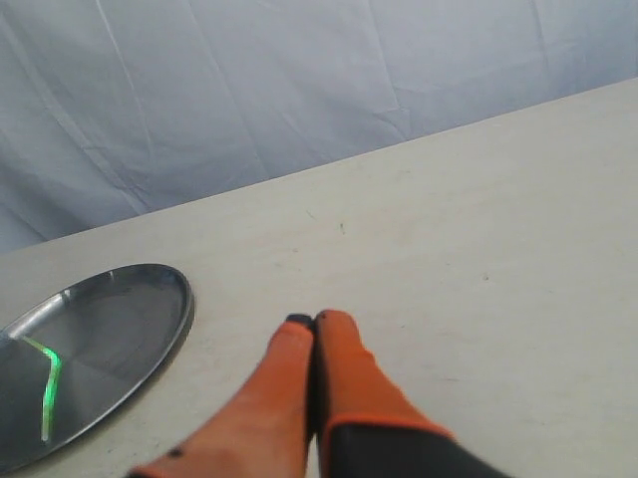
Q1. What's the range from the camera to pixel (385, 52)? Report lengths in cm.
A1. The depth is 70.5 cm.

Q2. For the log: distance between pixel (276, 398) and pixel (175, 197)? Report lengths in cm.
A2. That's roughly 81.6 cm.

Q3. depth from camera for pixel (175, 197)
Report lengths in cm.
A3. Its depth is about 85.6 cm.

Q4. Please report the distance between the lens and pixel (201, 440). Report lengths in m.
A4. That's 0.066 m.

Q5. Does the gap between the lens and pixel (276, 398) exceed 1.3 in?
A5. yes

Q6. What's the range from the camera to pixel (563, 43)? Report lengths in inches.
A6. Its depth is about 27.1 in.

